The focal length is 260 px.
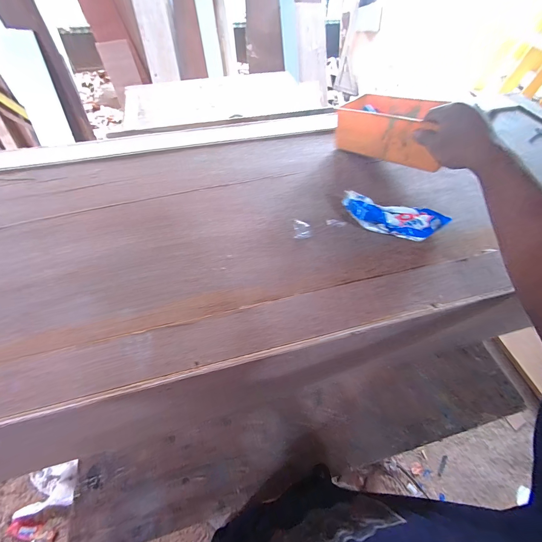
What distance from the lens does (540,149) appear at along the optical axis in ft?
2.09

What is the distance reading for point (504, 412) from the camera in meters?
0.72

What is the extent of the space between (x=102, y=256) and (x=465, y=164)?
573 mm

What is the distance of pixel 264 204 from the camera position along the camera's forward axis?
48.2cm

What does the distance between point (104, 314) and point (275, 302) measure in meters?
0.24

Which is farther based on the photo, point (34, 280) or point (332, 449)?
point (332, 449)

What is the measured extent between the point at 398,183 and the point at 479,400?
2.237ft

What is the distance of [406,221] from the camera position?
16.89 inches

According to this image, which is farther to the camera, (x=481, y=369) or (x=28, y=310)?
(x=481, y=369)

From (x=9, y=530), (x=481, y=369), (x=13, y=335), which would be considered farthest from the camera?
(x=9, y=530)

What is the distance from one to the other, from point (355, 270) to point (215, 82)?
2.52 m

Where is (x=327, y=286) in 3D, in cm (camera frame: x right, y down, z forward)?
(8.5, 2.3, 38.7)

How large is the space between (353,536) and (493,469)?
1748mm

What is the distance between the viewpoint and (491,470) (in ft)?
4.50

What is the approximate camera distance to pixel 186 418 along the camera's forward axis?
2.271ft

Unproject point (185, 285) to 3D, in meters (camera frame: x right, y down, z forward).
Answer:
(-0.129, 0.022, 0.384)

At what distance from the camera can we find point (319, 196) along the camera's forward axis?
50.0 cm

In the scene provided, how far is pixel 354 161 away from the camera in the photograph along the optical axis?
570 mm

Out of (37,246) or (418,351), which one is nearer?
(37,246)

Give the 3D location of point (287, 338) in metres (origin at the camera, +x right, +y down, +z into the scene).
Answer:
(0.022, 0.089, 0.338)

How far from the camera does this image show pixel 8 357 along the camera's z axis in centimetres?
32.0

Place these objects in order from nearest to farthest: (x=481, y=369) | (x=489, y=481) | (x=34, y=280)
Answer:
(x=34, y=280), (x=481, y=369), (x=489, y=481)

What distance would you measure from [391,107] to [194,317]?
608 millimetres
